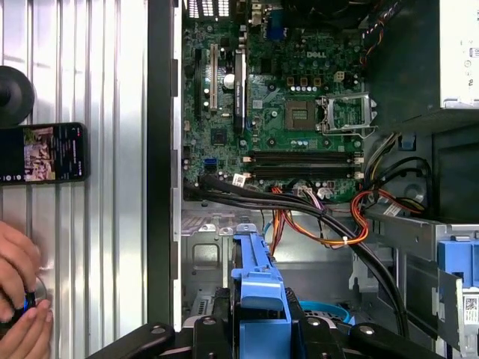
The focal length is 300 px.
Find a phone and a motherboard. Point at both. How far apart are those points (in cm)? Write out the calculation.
Phone: at (39, 153), depth ≈ 39.2 cm
Motherboard: at (272, 116), depth ≈ 40.0 cm
Gap in the image plane ≈ 31.6 cm
Depth gap = 40.0 - 39.2 = 0.8 cm
Distance = √(gap in the image plane² + depth gap²) = √(31.6² + 0.8²) = 31.6 cm
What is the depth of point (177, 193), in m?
0.25
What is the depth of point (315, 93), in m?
0.40
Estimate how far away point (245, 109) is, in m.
0.33
